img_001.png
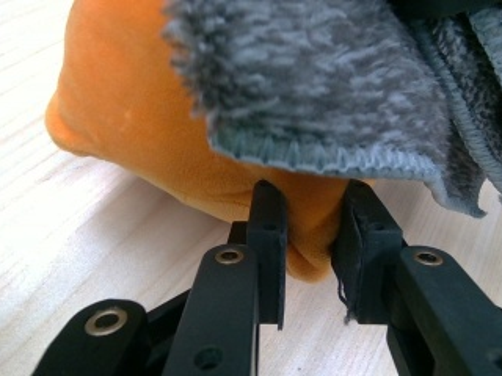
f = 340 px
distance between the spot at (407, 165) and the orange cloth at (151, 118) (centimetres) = 7.6
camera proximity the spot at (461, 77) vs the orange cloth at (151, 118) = spot at (461, 77)
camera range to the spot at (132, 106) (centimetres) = 10.9
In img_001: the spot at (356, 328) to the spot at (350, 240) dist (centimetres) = 8.1
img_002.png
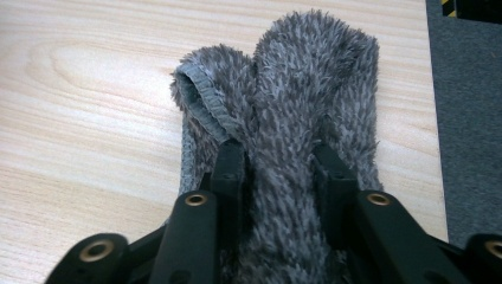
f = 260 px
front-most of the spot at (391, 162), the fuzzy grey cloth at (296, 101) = fuzzy grey cloth at (296, 101)
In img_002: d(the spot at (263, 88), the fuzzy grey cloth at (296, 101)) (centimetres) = 1.3
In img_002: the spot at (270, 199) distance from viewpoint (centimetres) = 7.8
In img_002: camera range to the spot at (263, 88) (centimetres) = 9.2
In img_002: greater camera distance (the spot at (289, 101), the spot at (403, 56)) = spot at (403, 56)
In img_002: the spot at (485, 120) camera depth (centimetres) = 84.6
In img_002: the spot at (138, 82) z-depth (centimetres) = 14.2
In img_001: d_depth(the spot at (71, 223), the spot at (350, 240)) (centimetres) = 6.7
